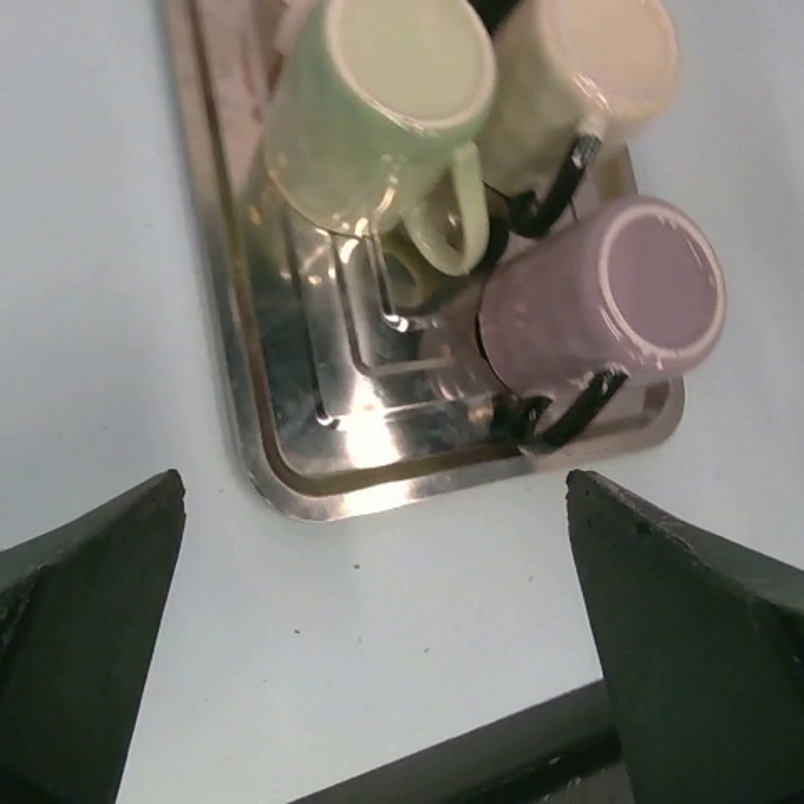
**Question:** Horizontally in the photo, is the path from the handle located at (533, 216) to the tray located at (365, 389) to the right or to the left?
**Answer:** left

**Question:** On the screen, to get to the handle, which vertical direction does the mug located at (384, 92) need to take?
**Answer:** down

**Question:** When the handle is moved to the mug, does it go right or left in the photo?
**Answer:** left

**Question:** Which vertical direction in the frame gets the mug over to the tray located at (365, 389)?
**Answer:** down

